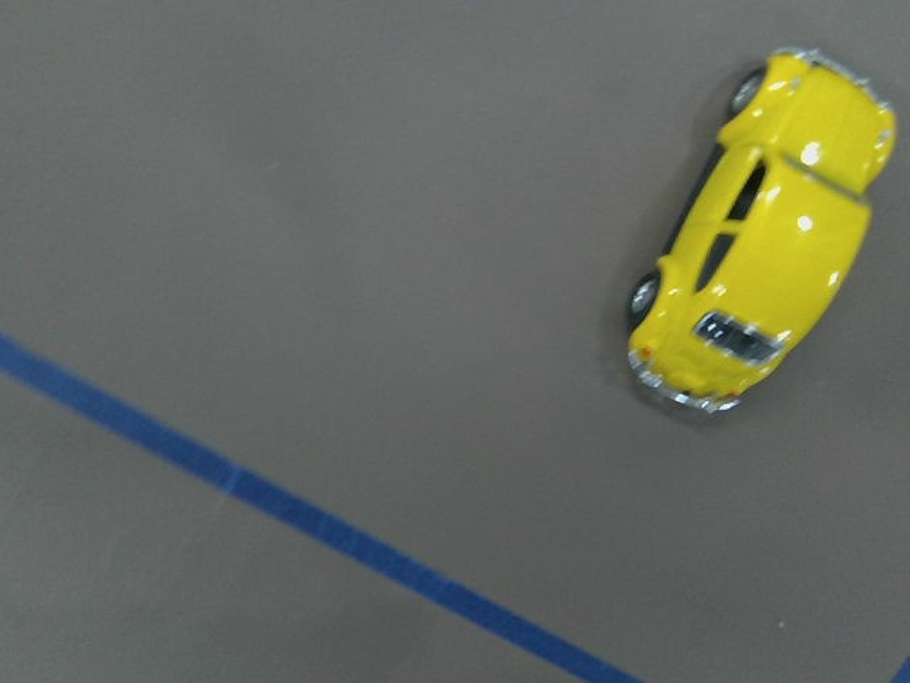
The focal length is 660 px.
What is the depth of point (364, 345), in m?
0.219
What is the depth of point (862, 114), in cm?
20.5
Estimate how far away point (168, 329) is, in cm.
21.1
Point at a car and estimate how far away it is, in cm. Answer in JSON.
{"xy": [759, 252], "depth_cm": 19.6}
